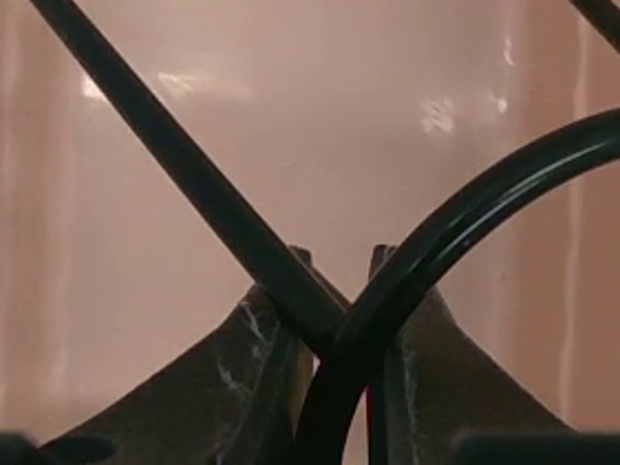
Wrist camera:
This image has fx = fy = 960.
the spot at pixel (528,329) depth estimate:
34.4 centimeters.
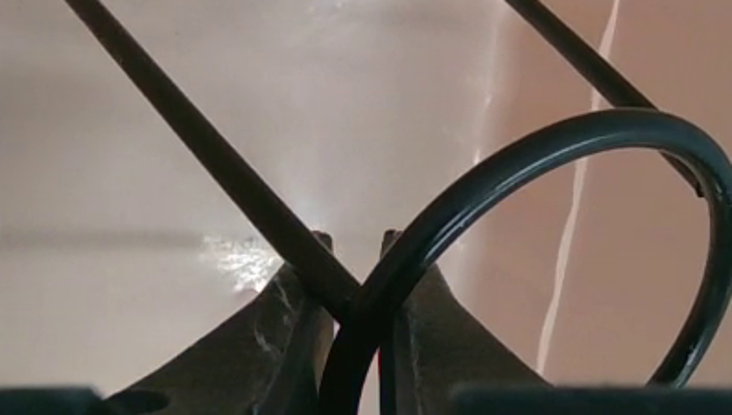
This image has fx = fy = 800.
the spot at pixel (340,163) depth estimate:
25.7 centimeters.
